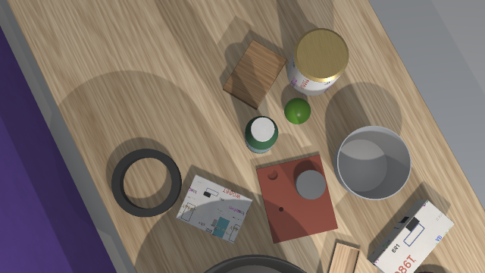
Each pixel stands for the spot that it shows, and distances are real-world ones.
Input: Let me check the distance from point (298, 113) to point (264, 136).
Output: 11cm
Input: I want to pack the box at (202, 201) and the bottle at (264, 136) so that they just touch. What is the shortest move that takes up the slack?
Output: 7cm
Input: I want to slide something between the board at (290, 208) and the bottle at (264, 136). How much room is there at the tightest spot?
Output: 2cm
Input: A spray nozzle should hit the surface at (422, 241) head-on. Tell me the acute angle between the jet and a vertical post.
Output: 0 degrees
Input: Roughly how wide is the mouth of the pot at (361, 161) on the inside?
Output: 10cm
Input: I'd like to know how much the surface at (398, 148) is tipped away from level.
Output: 85 degrees
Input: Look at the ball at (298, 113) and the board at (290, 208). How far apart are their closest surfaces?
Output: 5cm
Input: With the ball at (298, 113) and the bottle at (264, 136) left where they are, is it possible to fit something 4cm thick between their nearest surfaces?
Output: Nope
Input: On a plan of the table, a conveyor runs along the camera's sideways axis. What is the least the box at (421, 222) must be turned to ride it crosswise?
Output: 42 degrees
